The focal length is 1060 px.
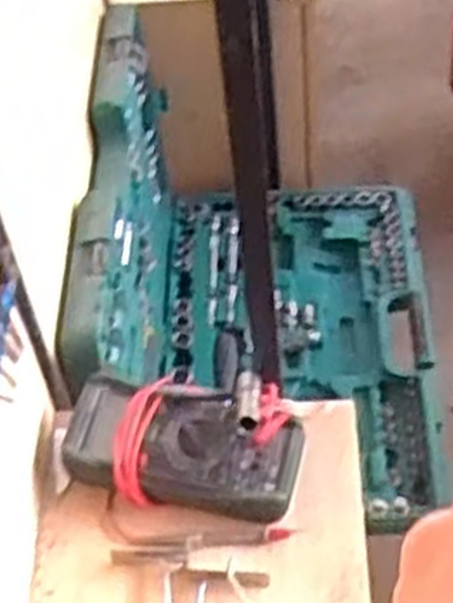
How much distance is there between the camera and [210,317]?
154.3cm

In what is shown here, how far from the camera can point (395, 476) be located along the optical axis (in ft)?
4.36

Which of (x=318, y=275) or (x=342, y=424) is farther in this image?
(x=318, y=275)

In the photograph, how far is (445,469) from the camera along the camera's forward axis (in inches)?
52.67

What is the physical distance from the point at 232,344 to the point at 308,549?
58.3 cm

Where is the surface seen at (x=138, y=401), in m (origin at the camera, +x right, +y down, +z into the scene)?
(-0.077, 0.088, 0.944)

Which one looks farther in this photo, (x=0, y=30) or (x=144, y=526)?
(x=0, y=30)

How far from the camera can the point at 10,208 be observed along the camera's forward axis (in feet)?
6.11

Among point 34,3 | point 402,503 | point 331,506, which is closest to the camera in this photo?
point 331,506

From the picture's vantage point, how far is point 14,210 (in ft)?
6.17

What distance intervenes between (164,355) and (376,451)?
1.012 feet

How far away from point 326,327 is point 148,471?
63.3 cm

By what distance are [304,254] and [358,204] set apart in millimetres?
131

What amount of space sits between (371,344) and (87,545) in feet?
2.26

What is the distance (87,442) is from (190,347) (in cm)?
58.5

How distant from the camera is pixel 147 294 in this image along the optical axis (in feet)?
4.67

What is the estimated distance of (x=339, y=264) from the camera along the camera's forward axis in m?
1.58

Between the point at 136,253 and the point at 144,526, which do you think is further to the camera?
the point at 136,253

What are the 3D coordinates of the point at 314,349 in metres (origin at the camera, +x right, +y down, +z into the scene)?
(0.122, 0.068, 1.483)

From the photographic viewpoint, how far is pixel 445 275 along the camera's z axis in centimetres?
172.9

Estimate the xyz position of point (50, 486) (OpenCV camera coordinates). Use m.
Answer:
(-0.158, 0.166, 0.961)

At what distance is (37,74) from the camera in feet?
5.43

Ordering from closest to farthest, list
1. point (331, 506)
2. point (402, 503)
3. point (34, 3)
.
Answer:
1. point (331, 506)
2. point (402, 503)
3. point (34, 3)
